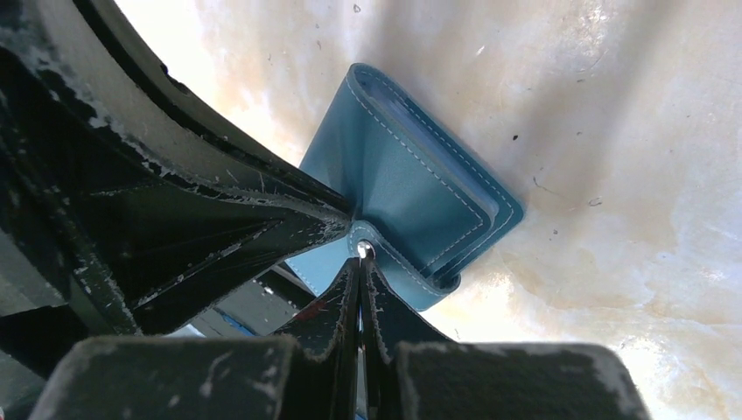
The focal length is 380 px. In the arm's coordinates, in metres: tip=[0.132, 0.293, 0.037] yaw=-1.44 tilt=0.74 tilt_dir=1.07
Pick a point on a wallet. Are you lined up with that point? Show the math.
Wallet: at (437, 210)
Going straight down, the gripper lands at: (397, 237)
Offset right in the picture ≈ 0.027 m
Offset up in the picture ≈ 0.029 m
Picture right, in the arm's axes = (cos(yaw), sin(yaw)) = (cos(-1.44), sin(-1.44)) = (0.130, -0.991)
Picture up, in the arm's axes = (-sin(yaw), cos(yaw)) = (0.991, 0.130)
Move = offset right · picture right + offset up · picture up = 0.027 · (0.130, -0.991) + 0.029 · (0.991, 0.130) = (0.032, -0.023) m
Target = tip + move = (0.132, 0.293) + (0.032, -0.023) = (0.164, 0.270) m
Distance to move = √(0.032² + (-0.023)²) = 0.039 m
Lined up (within 0.02 m)? 0.039 ≥ 0.02, so no
